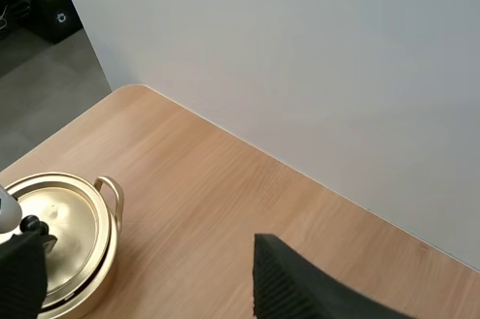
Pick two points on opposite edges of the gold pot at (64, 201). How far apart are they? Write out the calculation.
Real span ~ 16.9 cm
Edge pixels: (60, 174), (91, 309)
Span in the image = sqrt((91 - 60)**2 + (309 - 174)**2) = 139 px
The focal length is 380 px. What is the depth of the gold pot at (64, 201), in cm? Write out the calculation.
Depth = focal length * real span / span in the image = 380 * 16.9 / 139 = 46.2 cm
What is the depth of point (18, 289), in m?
0.10
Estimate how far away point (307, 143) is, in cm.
48.8
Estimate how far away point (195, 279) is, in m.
0.46
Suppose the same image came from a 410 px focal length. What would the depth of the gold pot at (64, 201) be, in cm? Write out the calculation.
Depth = focal length * real span / span in the image = 410 * 16.9 / 139 = 49.8 cm
